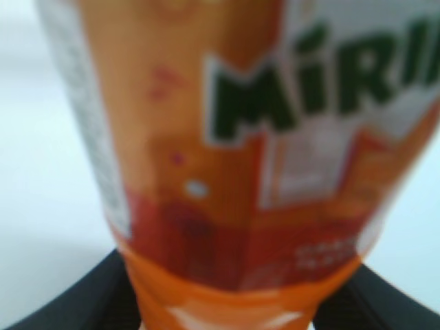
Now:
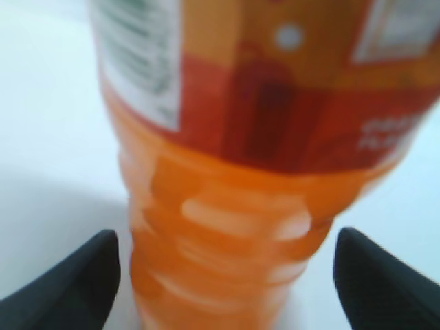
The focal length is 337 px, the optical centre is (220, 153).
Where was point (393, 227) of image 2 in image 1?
[383, 247]
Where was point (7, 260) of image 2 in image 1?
out of view
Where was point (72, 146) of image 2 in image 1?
[49, 204]
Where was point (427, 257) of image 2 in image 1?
[423, 276]
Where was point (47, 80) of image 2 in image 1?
[25, 139]
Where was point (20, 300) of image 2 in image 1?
on the gripper
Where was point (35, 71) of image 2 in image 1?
[12, 130]
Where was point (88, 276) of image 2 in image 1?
on the gripper
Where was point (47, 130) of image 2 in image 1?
[25, 191]
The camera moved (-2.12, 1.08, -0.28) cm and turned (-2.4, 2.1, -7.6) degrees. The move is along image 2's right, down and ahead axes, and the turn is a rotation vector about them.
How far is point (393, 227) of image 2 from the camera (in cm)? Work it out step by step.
Same point in image 1: (383, 247)
Lens distortion: small
With the camera's turn undone = (383, 247) rotated by (2.4, -2.1, 7.6) degrees = (354, 250)
Shift in x = 354 - 393 = -39 px
Pixels from centre = 354 - 220 = 134 px
Depth = (focal length * move right - pixels from centre * move ahead) / shift = (337 * (-2.12) - 134 * (-0.28)) / (-39) = (-714.44 - (-37.52)) / (-39) = -676.92 / (-39) = 17.4 cm
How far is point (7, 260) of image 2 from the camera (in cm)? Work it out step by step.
Same point in image 1: out of view, so can't triangulate
Depth ≈ 13.7 cm
